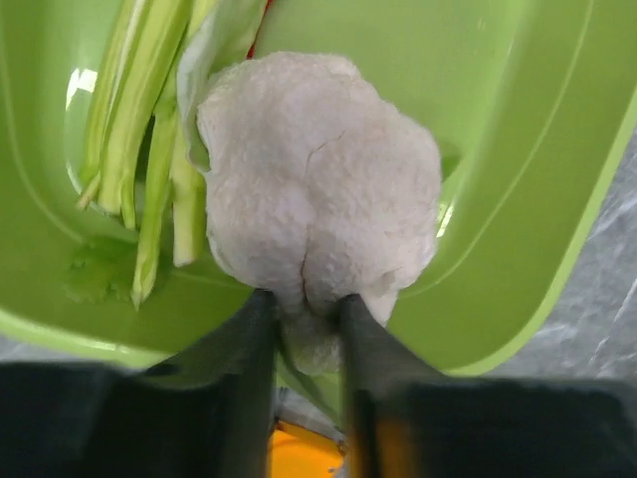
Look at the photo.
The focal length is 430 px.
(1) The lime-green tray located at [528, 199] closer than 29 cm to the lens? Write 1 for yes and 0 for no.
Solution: 1
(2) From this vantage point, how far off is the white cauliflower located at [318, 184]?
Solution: It's about 12.6 cm away.
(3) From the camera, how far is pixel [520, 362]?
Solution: Pixel [520, 362] sits about 32.5 cm away.
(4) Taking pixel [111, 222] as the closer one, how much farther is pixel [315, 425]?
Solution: 7.8 cm, approximately.
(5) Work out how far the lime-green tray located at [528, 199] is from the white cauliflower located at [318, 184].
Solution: Approximately 15.6 cm.
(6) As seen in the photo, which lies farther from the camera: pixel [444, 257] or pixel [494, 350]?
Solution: It's pixel [444, 257].
